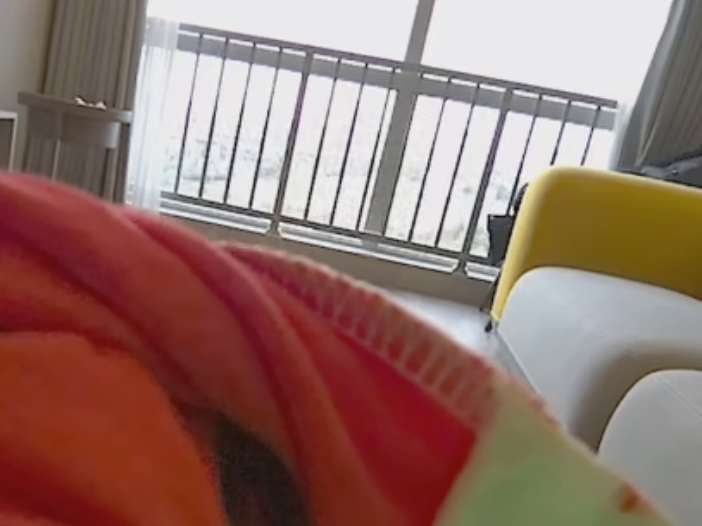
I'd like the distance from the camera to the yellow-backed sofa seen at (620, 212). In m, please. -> 2.69 m
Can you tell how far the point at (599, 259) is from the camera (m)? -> 2.69 m
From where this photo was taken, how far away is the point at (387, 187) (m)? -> 3.74 m
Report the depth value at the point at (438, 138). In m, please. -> 3.70 m
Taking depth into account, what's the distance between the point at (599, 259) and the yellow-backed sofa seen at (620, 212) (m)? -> 0.15 m
